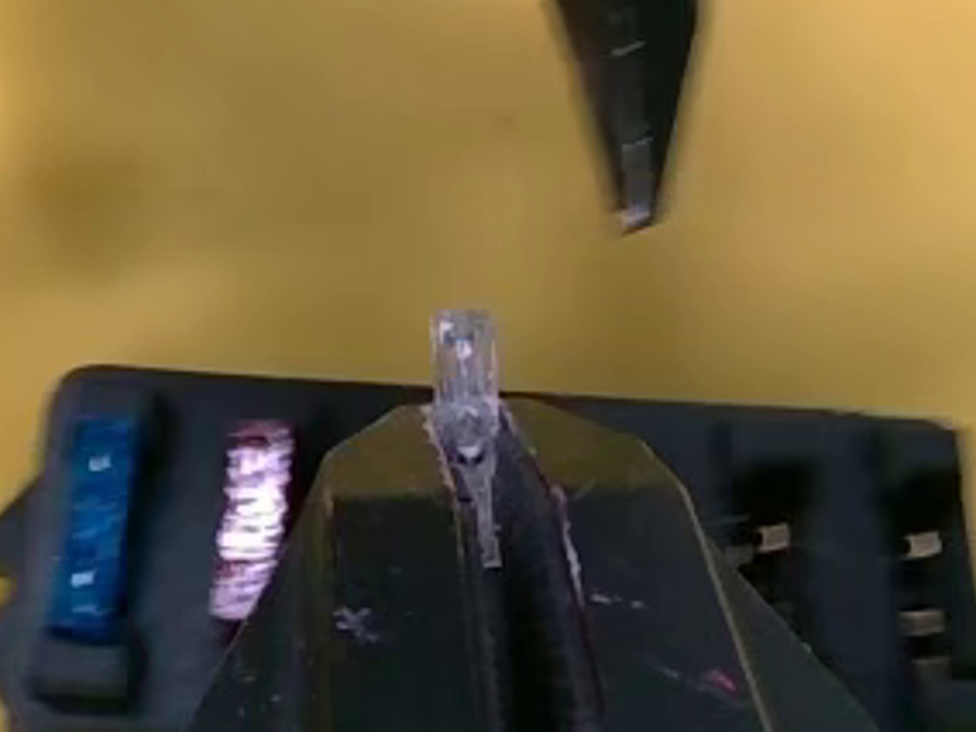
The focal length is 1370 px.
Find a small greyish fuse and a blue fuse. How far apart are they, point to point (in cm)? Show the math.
Small greyish fuse: pixel (259, 448), depth ≈ 13.7 cm
Blue fuse: pixel (108, 441), depth ≈ 13.5 cm
Difference in the image plane ≈ 1.5 cm
Depth difference = 13.7 − 13.5 = 0.2 cm
Distance = √(difference in the image plane² + depth difference²) = √(1.5² + 0.2²) = 1.5 cm
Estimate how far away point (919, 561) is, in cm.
14.0
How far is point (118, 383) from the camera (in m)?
0.140
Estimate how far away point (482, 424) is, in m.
0.093
